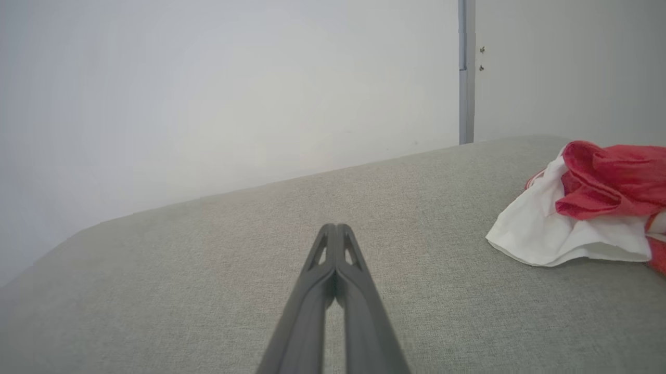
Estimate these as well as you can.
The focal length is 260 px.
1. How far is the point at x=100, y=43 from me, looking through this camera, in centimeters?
53.9 cm.
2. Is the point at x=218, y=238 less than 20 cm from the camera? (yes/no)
No.
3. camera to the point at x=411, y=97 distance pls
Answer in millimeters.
581 mm.
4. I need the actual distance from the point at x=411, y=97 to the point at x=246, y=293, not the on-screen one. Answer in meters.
0.520 m.
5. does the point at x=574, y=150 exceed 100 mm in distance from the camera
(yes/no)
Yes.
